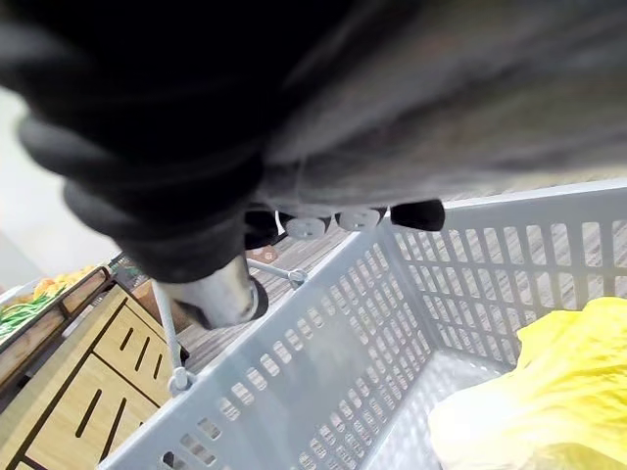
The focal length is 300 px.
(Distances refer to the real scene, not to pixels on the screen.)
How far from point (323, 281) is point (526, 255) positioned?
6.14 inches

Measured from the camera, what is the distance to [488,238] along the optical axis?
0.24 m

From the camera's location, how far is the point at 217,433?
21.2 centimetres

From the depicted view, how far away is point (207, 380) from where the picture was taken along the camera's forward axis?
0.681ft

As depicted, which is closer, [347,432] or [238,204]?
[238,204]

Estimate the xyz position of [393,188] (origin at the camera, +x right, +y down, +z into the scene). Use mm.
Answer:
(20, -13, 68)

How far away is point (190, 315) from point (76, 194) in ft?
0.17

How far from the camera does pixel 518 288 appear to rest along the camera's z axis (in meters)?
0.24

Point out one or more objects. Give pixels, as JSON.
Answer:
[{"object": "yellow leafy vegetable", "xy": [550, 400]}, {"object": "handle bar", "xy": [169, 329]}]

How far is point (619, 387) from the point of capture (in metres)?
0.17

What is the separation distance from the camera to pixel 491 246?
0.24 metres

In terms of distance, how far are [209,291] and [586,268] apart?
0.24 m

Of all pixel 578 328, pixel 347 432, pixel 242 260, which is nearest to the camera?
pixel 242 260

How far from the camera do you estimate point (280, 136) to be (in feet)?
0.20

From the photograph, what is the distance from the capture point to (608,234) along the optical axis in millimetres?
185

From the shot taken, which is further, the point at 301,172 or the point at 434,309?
the point at 434,309

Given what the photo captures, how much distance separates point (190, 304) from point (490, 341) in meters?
0.30

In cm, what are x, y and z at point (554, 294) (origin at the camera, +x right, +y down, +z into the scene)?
(18.5, 3.6, 22.1)
